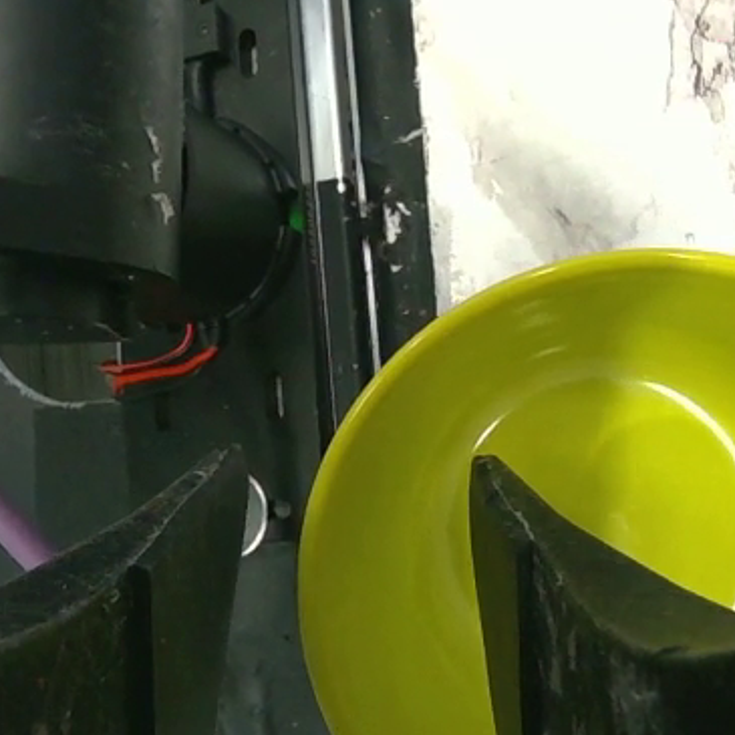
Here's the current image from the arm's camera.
the lime-yellow bowl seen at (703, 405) distance from fingertips = 0.075 metres.
